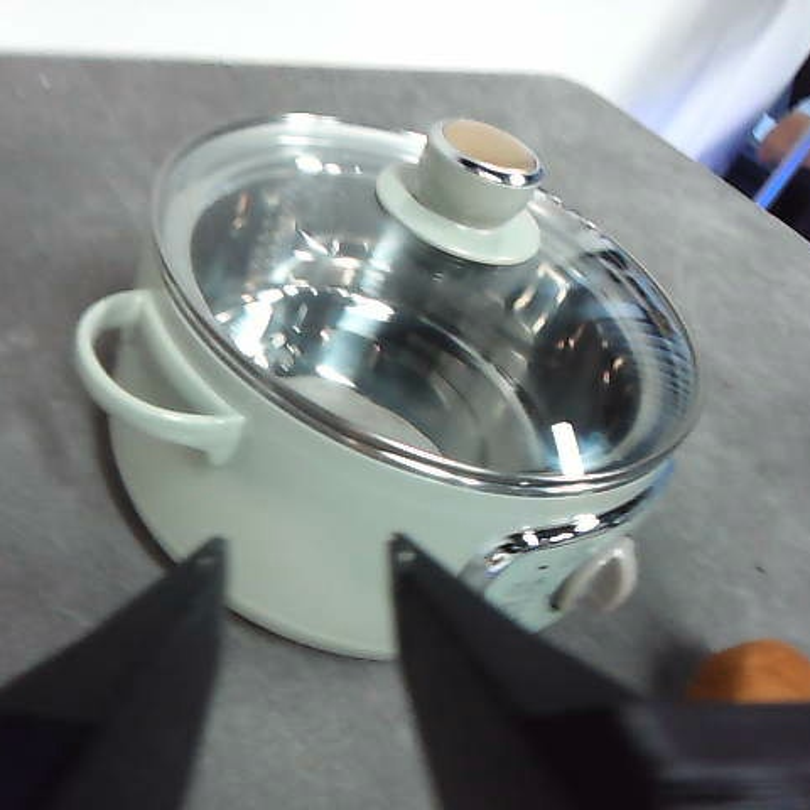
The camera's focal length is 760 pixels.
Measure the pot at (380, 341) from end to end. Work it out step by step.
True span ~ 23.5 cm
Endpoints: (82, 377), (696, 398)
Apparent span = sqrt((696 - 82)**2 + (398 - 377)**2) = 614 px
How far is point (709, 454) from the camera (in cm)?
53.6
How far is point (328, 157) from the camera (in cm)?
38.2
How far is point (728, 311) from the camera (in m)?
0.695
